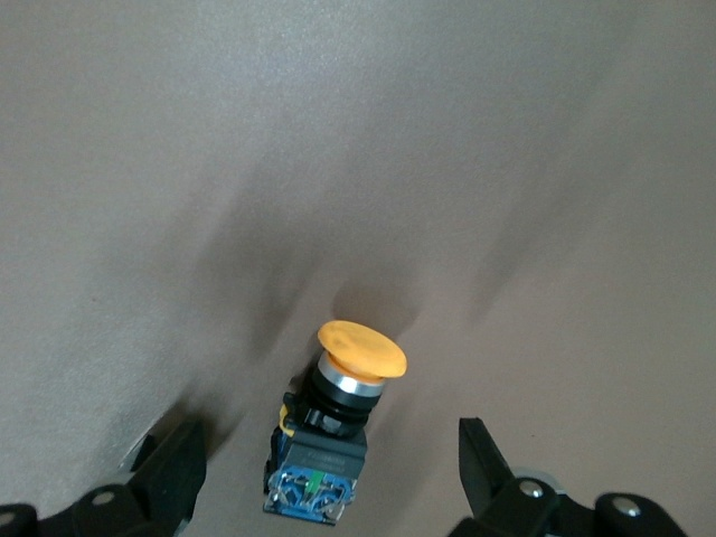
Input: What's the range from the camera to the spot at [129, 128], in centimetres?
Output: 16.3 centimetres
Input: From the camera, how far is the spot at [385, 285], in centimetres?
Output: 19.5 centimetres
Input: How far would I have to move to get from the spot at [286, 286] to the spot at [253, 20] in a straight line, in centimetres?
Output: 10.5 centimetres
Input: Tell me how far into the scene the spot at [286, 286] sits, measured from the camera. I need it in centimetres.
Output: 18.7 centimetres
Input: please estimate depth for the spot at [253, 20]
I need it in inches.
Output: 6.4 inches
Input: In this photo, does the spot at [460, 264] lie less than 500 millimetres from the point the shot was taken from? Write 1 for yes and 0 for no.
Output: 1
